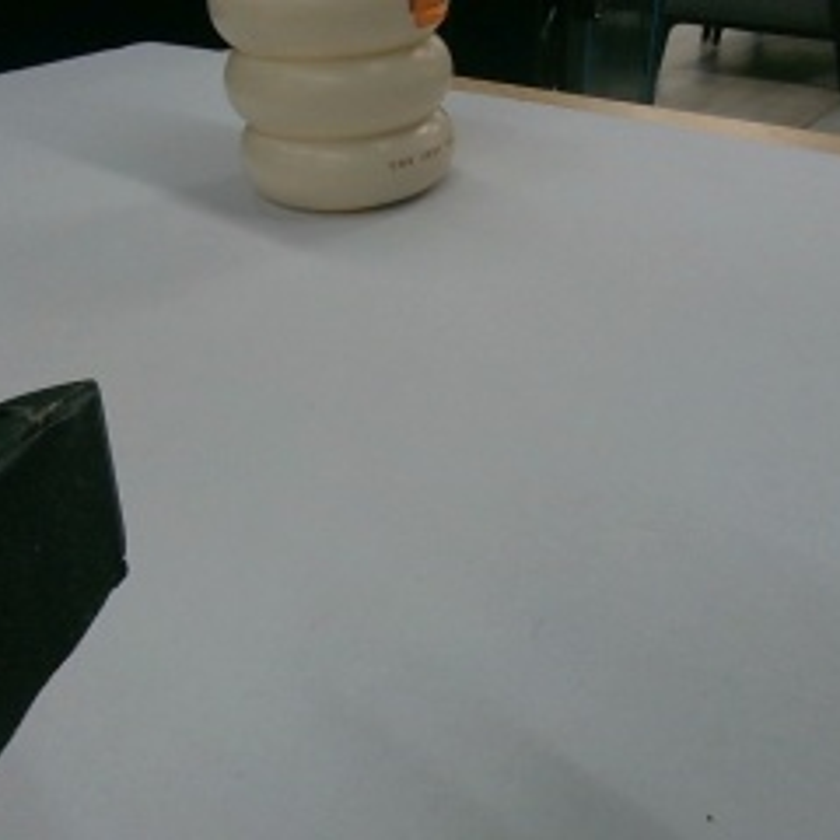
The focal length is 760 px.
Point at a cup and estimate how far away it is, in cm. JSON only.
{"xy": [341, 106], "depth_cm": 31.6}
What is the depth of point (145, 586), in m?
0.18
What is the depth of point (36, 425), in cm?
7.7
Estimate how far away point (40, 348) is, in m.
0.27
